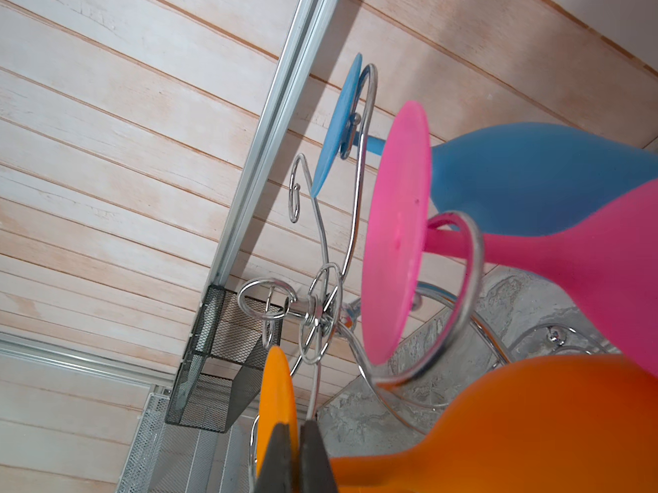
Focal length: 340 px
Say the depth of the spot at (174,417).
It's about 0.639 m away.

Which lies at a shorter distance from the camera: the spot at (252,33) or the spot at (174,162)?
The spot at (252,33) is in front.

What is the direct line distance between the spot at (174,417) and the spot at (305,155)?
Estimated: 0.555 m.

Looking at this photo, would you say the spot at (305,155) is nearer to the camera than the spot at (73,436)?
Yes

